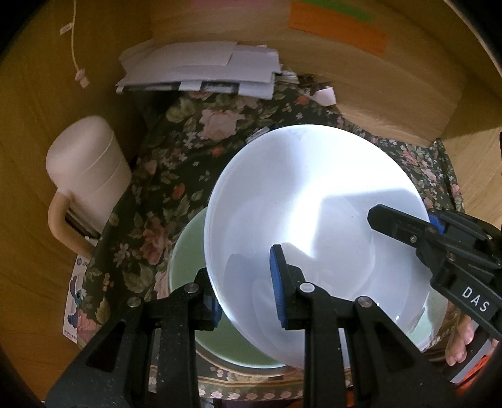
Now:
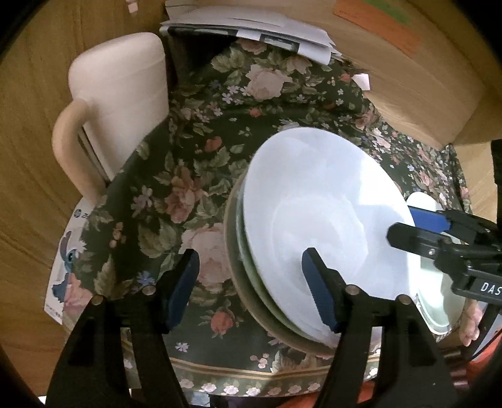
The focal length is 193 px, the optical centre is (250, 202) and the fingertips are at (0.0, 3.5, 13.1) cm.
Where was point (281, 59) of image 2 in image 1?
[230, 99]
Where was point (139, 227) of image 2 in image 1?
[123, 272]
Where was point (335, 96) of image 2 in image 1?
[294, 121]
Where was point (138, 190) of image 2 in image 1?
[116, 248]
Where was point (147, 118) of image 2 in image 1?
[113, 192]
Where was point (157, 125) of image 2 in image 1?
[122, 195]
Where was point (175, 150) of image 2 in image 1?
[141, 209]
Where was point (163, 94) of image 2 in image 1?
[122, 168]
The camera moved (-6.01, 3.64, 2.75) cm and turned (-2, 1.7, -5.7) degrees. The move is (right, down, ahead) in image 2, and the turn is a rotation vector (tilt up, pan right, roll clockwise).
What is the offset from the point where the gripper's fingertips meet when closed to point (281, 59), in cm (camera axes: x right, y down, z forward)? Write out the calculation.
Match in image 1: (230, 99)
Lens distortion: too large to triangulate
Depth by eye ≈ 19.7 cm
Right of the camera ≈ 4.0 cm
Down from the camera ≈ -18.4 cm
From the fingertips = (right, down, depth) - fingertips = (4.0, -18.4, 19.7) - (0.0, 3.5, 13.1) = (4.0, -21.9, 6.6) cm
Between the fingers? no
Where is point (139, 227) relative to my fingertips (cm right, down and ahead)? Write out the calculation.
Match in image 1: (123, 272)
Lens distortion: too large to triangulate
Depth by eye ≈ 13.9 cm
Right of the camera ≈ -9.1 cm
Down from the camera ≈ 2.1 cm
From the fingertips = (right, down, depth) - fingertips = (-9.1, 2.1, 13.9) - (0.0, 3.5, 13.1) = (-9.1, -1.4, 0.8) cm
Between the fingers? no
